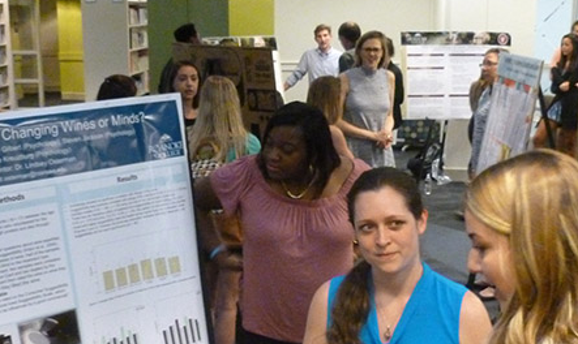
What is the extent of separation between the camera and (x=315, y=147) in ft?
9.54

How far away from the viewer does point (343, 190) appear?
2.92 meters

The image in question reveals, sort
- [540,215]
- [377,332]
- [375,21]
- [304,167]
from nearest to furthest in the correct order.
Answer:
1. [540,215]
2. [377,332]
3. [304,167]
4. [375,21]

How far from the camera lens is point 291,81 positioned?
366 inches

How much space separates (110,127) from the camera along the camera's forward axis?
232 centimetres

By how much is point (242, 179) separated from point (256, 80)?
7.17ft

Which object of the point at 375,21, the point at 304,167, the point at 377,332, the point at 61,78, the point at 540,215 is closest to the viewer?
the point at 540,215

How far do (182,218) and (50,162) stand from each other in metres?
0.43

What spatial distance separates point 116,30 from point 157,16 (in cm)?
43

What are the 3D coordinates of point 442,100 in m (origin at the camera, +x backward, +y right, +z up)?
(-9.45, 1.65, 0.76)

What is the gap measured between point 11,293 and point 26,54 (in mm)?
9233

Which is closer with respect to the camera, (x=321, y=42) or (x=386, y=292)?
(x=386, y=292)

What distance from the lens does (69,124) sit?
224 cm

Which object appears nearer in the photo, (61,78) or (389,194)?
(389,194)

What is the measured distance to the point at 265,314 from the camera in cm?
280

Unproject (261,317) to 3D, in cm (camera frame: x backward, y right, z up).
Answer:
(-281, -9, -47)

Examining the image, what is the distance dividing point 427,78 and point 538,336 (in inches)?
324

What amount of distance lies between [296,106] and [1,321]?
1.32 meters

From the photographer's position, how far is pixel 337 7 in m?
15.1

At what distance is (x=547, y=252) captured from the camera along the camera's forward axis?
4.53 ft

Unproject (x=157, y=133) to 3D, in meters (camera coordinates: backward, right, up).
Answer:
(-2.43, -0.36, 0.10)

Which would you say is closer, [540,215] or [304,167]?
[540,215]

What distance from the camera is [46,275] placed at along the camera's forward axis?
7.14 ft
